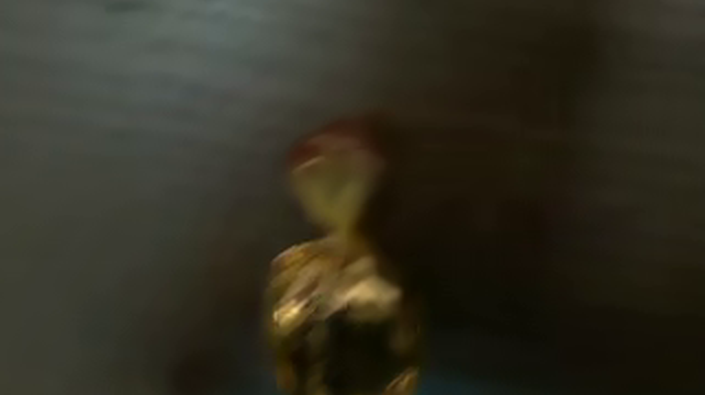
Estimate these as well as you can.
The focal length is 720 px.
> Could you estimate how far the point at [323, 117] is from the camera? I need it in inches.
Estimated at 4.0 inches.
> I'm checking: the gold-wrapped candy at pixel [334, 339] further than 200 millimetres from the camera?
no
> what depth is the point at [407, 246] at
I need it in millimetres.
Close to 104 millimetres.
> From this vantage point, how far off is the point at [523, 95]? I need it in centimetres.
9.6 centimetres.
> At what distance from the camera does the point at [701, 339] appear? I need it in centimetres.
Close to 10.1 centimetres.
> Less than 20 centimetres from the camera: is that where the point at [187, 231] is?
yes
